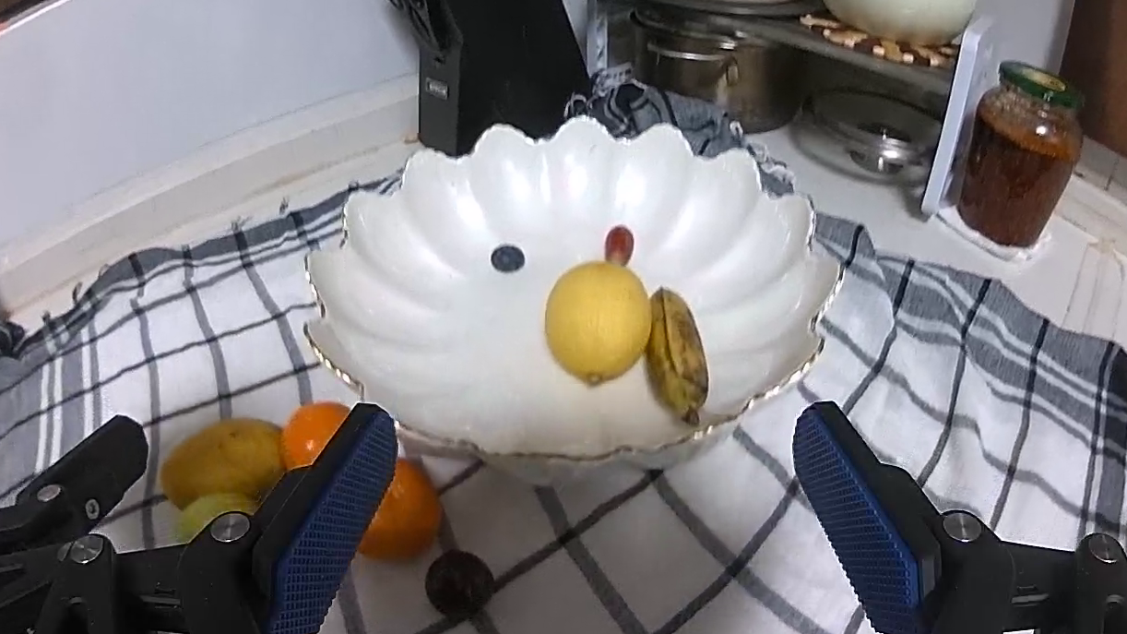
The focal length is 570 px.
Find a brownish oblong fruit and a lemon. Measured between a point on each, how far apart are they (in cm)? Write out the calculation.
Brownish oblong fruit: pixel (675, 347), depth: about 27.5 cm
Lemon: pixel (598, 309), depth: about 27.4 cm
Gap in the image plane: about 4.3 cm
Depth gap = 27.5 - 27.4 = 0.1 cm
Distance = sqrt(gap in the image plane^2 + depth gap^2) = sqrt(4.3^2 + 0.1^2) = 4.3 cm
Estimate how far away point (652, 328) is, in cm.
29.2
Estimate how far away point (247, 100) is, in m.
0.454
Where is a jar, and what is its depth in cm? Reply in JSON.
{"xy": [1028, 134], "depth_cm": 34.3}
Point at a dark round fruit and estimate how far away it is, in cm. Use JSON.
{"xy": [459, 580], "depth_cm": 19.6}
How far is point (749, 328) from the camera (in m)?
0.310
